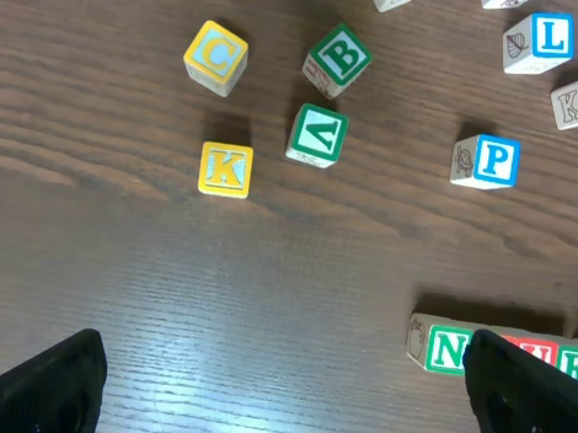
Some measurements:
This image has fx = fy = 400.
Operator: A person stands across from the camera looking straight at it. To that person, is the block at (214, 58) on the left or right side of the wooden cube at (337, 62)?
Robot: right
Operator: For someone facing the camera, would it be right to tell them the block at (214, 58) is on their left compared to the wooden cube at (337, 62)?
Robot: no
Operator: If y coordinates were measured upward from the bottom edge of the photo, which of the yellow-topped cube at (225, 161) or the wooden cube at (337, 62) would have the smaller y?
Robot: the yellow-topped cube
Operator: If a scanner read this picture from top to bottom, which of the yellow-topped cube at (225, 161) or the block at (214, 58) would get scanned last?
Robot: the yellow-topped cube
